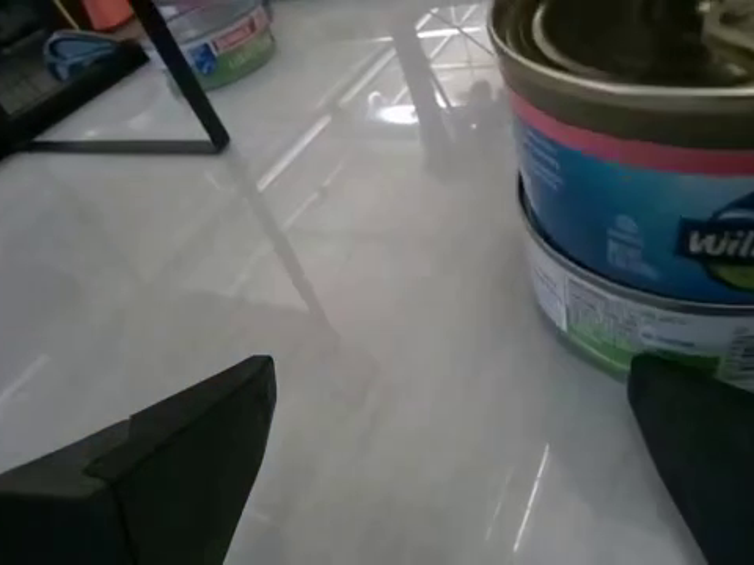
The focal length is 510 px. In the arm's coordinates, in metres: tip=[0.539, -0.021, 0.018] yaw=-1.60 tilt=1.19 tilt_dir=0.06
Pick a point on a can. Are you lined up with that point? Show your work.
Can: at (704, 206)
Spot straight below the gripper: (469, 424)
Offset right in the picture ≈ 0.043 m
Offset up in the picture ≈ -0.005 m (measured parallel to the ground, though from here the point appears above the landing spot)
Picture right, in the arm's axes = (cos(yaw), sin(yaw)) = (cos(-1.60), sin(-1.60)) = (-0.029, -1.000)
Picture up, in the arm's axes = (-sin(yaw), cos(yaw)) = (1.000, -0.029)
Move = offset right × picture right + offset up × picture up = 0.043 × (-0.029, -1.000) + (-0.005) × (1.000, -0.029) = (-0.006, -0.043) m
Goal = tip + move = (0.539, -0.021) + (-0.006, -0.043) = (0.533, -0.064) m
Length of the move = √((-0.006)² + (-0.043)²) = 0.043 m
Lined up (within 0.02 m)? 0.043 ≥ 0.02, so no
